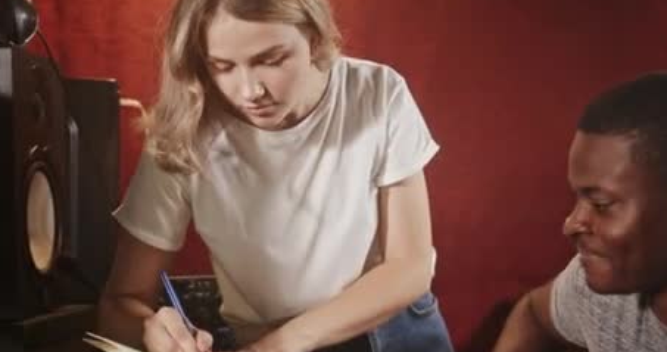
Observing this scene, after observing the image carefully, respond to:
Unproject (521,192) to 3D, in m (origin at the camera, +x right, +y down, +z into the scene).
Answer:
(0.23, 0.02, 1.10)

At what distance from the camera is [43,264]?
134 centimetres

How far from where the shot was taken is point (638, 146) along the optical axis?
0.97m

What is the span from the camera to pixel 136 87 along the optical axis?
1295mm

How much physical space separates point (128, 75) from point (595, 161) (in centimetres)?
66

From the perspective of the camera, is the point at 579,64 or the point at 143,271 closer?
the point at 579,64

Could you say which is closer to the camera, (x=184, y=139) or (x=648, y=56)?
(x=648, y=56)

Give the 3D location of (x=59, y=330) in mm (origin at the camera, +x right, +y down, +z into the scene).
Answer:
(-399, 225, 1322)

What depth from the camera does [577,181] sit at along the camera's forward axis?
3.41 feet

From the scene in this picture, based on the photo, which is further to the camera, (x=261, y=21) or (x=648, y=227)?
(x=261, y=21)

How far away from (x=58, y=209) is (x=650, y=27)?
2.87ft

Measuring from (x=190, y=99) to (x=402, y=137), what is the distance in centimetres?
29

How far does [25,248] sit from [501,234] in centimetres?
66

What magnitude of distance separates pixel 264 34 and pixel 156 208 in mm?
298

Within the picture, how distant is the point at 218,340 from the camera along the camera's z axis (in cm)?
125

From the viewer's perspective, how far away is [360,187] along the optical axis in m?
1.21

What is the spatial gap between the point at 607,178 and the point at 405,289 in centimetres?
31

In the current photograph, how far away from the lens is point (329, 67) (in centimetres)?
120

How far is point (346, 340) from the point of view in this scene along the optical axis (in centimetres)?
121

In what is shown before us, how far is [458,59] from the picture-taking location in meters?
1.13

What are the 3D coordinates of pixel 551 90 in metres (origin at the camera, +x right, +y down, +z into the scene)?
(0.26, -0.10, 1.08)
